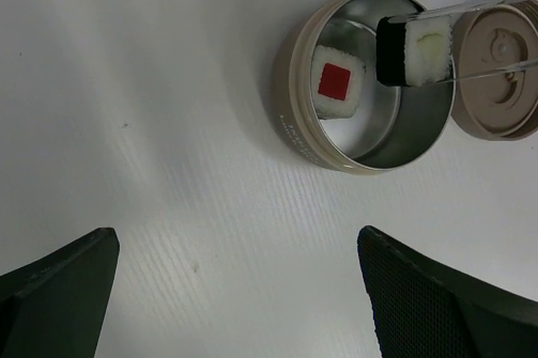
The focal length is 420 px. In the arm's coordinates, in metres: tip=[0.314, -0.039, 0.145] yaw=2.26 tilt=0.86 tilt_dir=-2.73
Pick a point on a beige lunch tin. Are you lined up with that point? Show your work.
Beige lunch tin: at (295, 130)
Spot straight below the gripper: (174, 204)
Gap right in the image ≈ 0.073 m
Gap up in the image ≈ 0.046 m
Image right, in the arm's axes = (cos(yaw), sin(yaw)) = (cos(2.26), sin(2.26)) = (-0.636, 0.772)
Image up, in the arm's axes = (-sin(yaw), cos(yaw)) = (-0.772, -0.636)
Move = gap right · image right + gap up · image up = 0.073 · (-0.636, 0.772) + 0.046 · (-0.772, -0.636) = (-0.082, 0.027) m
Target = tip + move = (0.314, -0.039) + (-0.082, 0.027) = (0.232, -0.012) m
Length of the move = √((-0.082)² + 0.027²) = 0.086 m
Lined up (within 0.02 m)? 0.086 ≥ 0.02, so no
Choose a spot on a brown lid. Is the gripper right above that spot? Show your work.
Brown lid: at (515, 88)
Spot straight below the gripper: (174, 204)
Gap right in the image ≈ 0.288 m
Gap up in the image ≈ 0.089 m
Image right, in the arm's axes = (cos(yaw), sin(yaw)) = (cos(2.26), sin(2.26)) = (-0.636, 0.772)
Image up, in the arm's axes = (-sin(yaw), cos(yaw)) = (-0.772, -0.636)
Move = gap right · image right + gap up · image up = 0.288 · (-0.636, 0.772) + 0.089 · (-0.772, -0.636) = (-0.252, 0.166) m
Target = tip + move = (0.314, -0.039) + (-0.252, 0.166) = (0.062, 0.127) m
Length of the move = √((-0.252)² + 0.166²) = 0.302 m
Lined up (within 0.02 m)? 0.302 ≥ 0.02, so no
